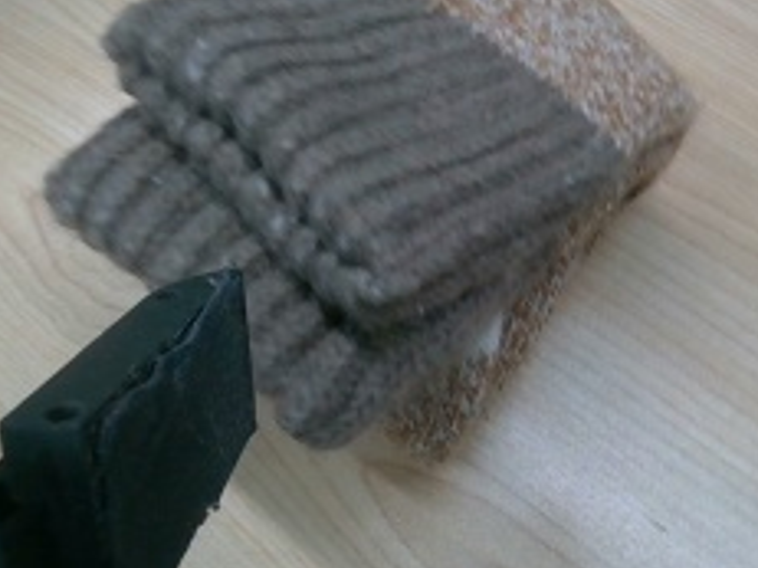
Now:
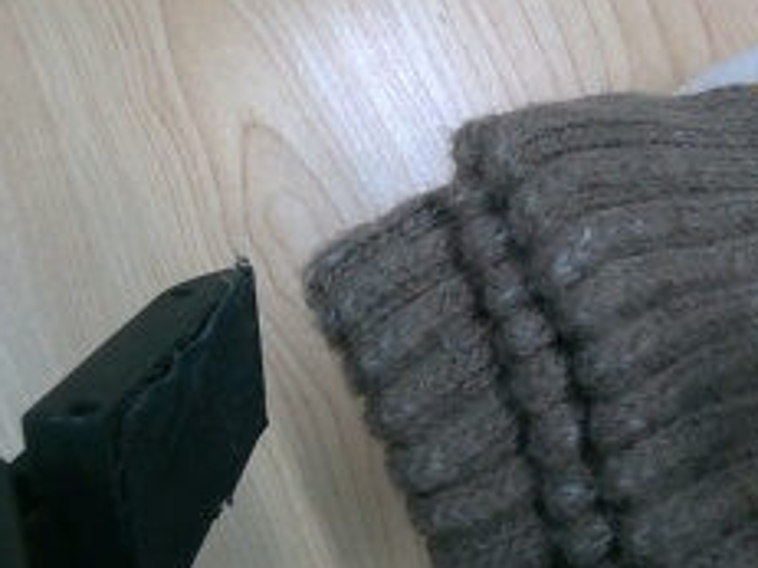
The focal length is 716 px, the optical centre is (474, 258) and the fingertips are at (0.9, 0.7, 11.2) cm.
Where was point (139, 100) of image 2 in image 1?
out of view
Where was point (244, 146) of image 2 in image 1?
[33, 212]
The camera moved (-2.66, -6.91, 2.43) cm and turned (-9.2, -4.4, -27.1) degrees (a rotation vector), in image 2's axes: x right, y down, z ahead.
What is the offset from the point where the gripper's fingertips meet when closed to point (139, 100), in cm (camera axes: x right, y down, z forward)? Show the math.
Same point in image 1: out of view, so can't triangulate
Estimated depth: about 17.8 cm
Right of the camera = (x - centre x) * depth / focal length = (139 - 474) * 17.8 / 716 = -8.3 cm
Down from the camera = (y - centre y) * depth / focal length = (100 - 258) * 17.8 / 716 = -3.9 cm
Offset = (right, down, depth) - fingertips = (-8.3, -3.9, 17.8) - (0.9, 0.7, 11.2) = (-9.2, -4.6, 6.6) cm
Between the fingers? no
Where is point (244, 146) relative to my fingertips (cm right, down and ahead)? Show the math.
Same point in image 1: (33, 212)
Lens distortion: small
Without the rotation = (33, 212) rotated by (9.2, 4.4, 27.1) degrees = (181, -84)
Disparity in y = -84 - 146 = -230 px
Pixels from centre = -84 - 258 = -342 px
Depth = (focal length * move down - pixels from centre * move ahead) / disparity = (716 * (-6.91) - (-342) * 2.43) / (-230) = (-4947.56 - (-831.06)) / (-230) = -4116.5 / (-230) = 17.9 cm
Right of the camera = (x - centre x) * depth / focal length = (244 - 474) * 17.9 / 716 = -5.8 cm
Down from the camera = (y - centre y) * depth / focal length = (146 - 258) * 17.9 / 716 = -2.8 cm
Offset = (right, down, depth) - fingertips = (-5.8, -2.8, 17.9) - (0.9, 0.7, 11.2) = (-6.7, -3.5, 6.7) cm
Between the fingers? no
